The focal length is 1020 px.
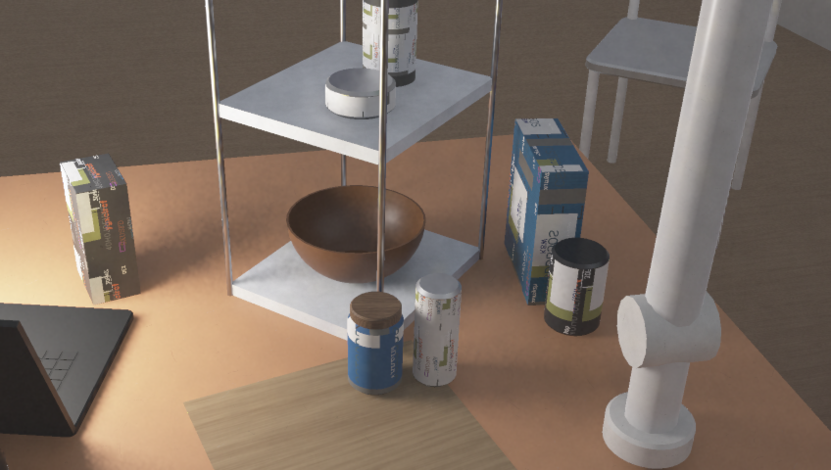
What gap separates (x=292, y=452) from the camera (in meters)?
1.12

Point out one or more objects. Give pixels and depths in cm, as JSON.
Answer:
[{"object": "box", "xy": [101, 227], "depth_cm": 130.3}, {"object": "can", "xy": [575, 286], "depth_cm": 128.2}]

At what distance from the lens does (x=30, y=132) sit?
322.2 cm

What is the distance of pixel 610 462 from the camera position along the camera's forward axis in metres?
1.12

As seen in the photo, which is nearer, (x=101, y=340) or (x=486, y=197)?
(x=101, y=340)

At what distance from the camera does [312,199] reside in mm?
1437

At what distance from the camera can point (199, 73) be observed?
368.7cm

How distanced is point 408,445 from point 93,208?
19.76 inches

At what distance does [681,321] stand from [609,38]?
1.87 m

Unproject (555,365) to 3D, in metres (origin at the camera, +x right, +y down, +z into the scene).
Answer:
(0.174, 0.163, 1.270)

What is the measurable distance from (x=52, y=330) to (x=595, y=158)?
219.2 centimetres

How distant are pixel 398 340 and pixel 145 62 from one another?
2.87m

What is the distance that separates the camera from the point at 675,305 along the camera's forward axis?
1027 mm

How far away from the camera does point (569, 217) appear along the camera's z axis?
131.8 centimetres

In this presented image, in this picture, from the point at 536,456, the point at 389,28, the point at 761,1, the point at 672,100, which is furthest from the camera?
the point at 672,100

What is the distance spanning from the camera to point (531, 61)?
12.797ft

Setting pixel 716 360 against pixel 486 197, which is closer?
pixel 716 360

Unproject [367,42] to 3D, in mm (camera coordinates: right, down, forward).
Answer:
(-60, -242, 1284)
